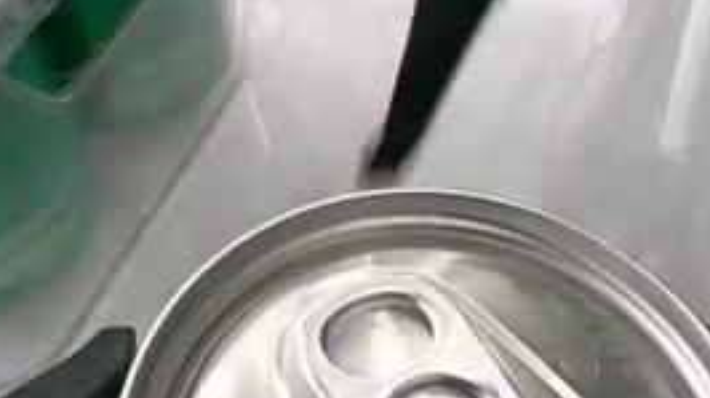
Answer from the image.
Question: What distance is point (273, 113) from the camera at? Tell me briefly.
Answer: 26.9 centimeters.

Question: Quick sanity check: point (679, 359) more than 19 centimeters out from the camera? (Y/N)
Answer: N.

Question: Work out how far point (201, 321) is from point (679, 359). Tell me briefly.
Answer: Best guess: 4.6 centimeters.

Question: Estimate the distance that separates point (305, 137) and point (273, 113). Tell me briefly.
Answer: Straight line: 1.4 centimeters.

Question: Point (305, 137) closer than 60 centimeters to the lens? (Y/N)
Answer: Y.

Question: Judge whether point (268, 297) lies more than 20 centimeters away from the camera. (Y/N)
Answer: N.

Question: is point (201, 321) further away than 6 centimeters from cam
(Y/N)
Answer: Y.

